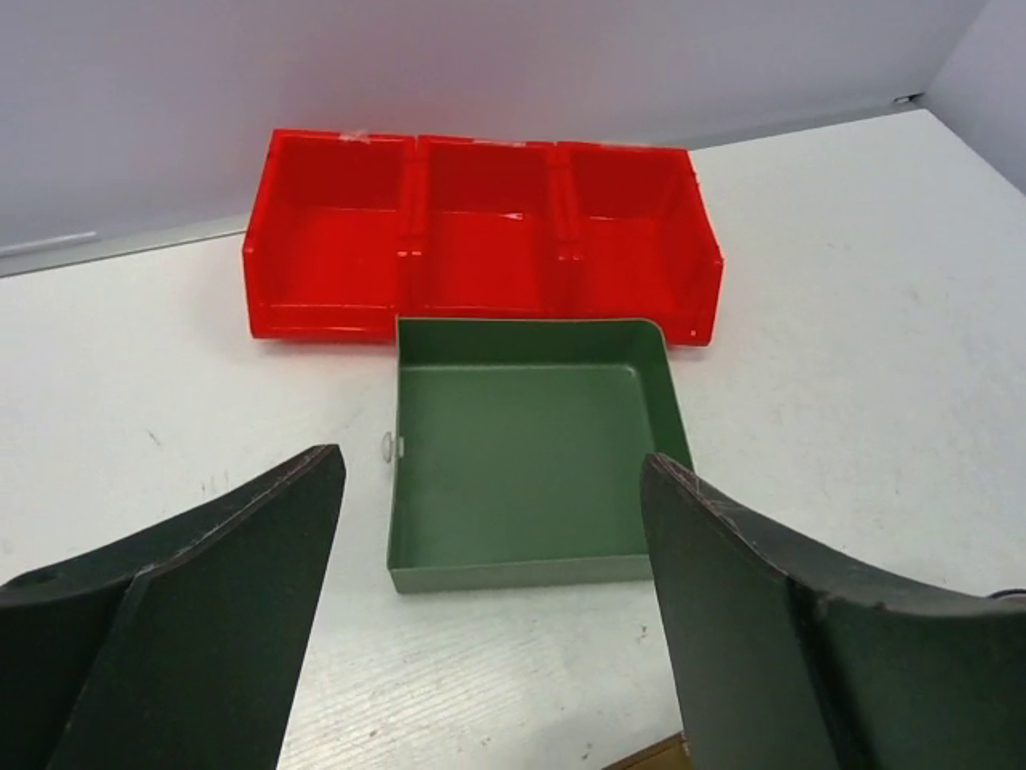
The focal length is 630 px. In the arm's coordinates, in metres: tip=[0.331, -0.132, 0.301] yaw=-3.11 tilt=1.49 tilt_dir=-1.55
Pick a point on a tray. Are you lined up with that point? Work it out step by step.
Tray: at (529, 424)
Spot straight below the gripper: (459, 683)
Gap right in the image ≈ 0.043 m
Gap up in the image ≈ 0.184 m
Image right, in the arm's axes = (cos(yaw), sin(yaw)) = (cos(-3.11), sin(-3.11)) = (-1.000, -0.032)
Image up, in the arm's axes = (-sin(yaw), cos(yaw)) = (0.032, -1.000)
Move = gap right × image right + gap up × image up = 0.043 × (-1.000, -0.032) + 0.184 × (0.032, -1.000) = (-0.037, -0.185) m
New position = tip + move = (0.331, -0.132) + (-0.037, -0.185) = (0.294, -0.317) m
Length of the move = √((-0.037)² + (-0.185)²) = 0.189 m
Lined up (within 0.02 m)? 0.189 ≥ 0.02, so no
